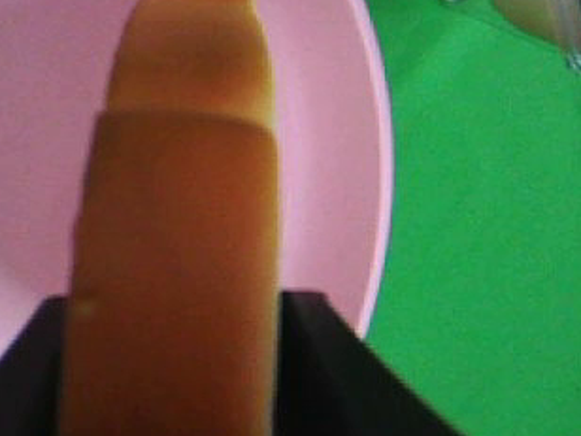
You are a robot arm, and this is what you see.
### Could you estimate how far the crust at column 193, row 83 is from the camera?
9.1 cm or so.

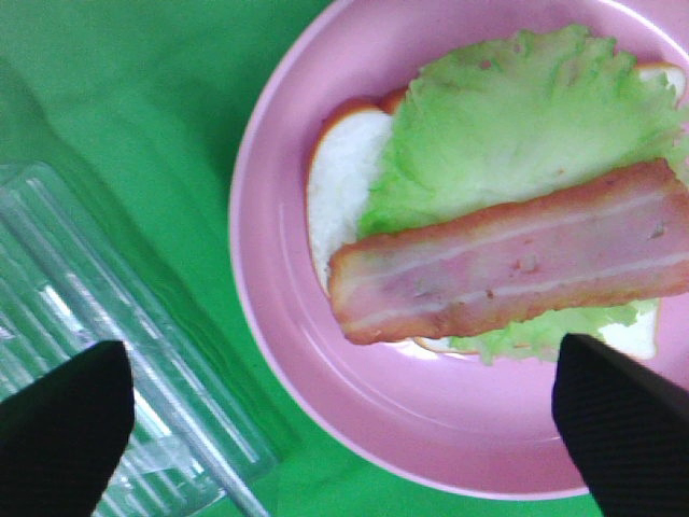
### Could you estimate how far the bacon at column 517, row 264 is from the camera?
18.6 cm or so.

